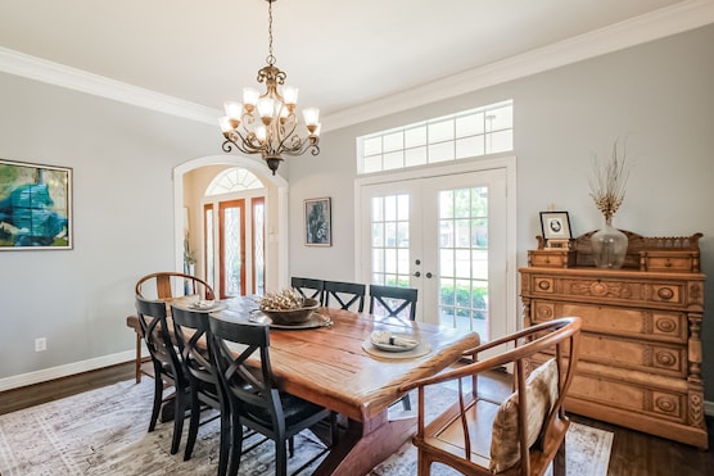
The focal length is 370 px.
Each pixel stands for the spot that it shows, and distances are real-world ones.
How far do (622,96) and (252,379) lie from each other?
3.26 m

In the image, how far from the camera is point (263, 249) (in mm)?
6212

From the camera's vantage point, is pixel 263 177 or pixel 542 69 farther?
pixel 263 177

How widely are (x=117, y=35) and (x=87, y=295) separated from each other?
7.73ft

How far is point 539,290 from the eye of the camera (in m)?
2.78

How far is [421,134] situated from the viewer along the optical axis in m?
4.09

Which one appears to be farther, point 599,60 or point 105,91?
point 105,91

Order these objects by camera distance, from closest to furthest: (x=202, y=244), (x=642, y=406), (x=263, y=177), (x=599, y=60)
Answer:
1. (x=642, y=406)
2. (x=599, y=60)
3. (x=263, y=177)
4. (x=202, y=244)

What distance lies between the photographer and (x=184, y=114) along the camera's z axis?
427cm

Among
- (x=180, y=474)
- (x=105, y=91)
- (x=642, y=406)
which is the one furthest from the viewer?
(x=105, y=91)

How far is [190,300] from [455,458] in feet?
7.71

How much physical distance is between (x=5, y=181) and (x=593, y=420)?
4952mm

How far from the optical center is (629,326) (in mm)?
2442

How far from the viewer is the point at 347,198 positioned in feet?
15.1

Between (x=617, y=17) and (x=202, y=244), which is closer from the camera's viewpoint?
(x=617, y=17)

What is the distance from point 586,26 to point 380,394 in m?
3.08

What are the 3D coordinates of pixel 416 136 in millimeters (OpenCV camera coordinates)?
(655, -1114, 4127)

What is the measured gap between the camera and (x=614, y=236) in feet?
8.61

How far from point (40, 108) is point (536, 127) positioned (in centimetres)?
439

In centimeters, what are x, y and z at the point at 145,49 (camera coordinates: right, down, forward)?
(-175, -156, 307)

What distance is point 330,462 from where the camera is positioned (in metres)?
1.79

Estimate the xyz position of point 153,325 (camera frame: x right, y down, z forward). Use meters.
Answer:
(-1.23, 0.53, 2.21)

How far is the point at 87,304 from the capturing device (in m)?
3.54
